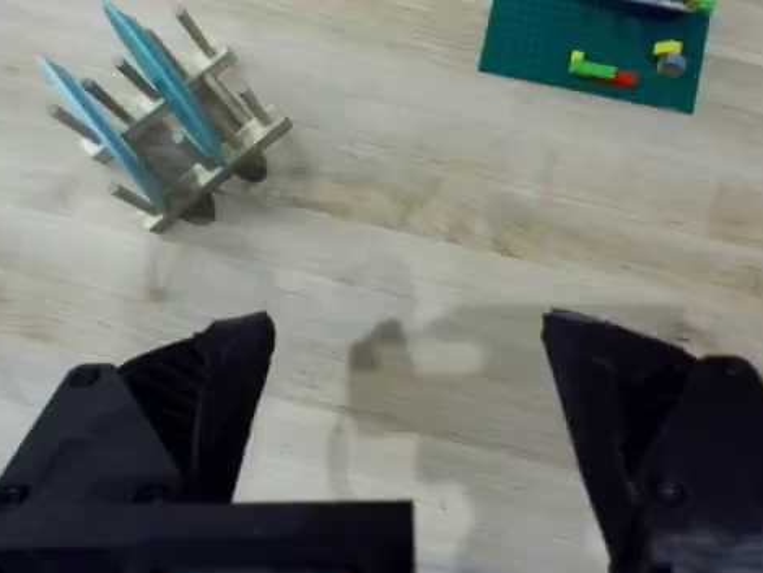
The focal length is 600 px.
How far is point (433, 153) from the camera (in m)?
0.44
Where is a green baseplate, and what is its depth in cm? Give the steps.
Pixel: (539, 30)
Endpoints: (488, 23), (701, 63)
Span in the image = √((701 - 488)² + (63 - 23)²) = 217 px
True span ≈ 16.0 cm
Depth = focal length × true span / span in the image = 600 × 16.0 / 217 = 44.2 cm
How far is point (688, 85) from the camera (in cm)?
43.9
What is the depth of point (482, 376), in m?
0.42
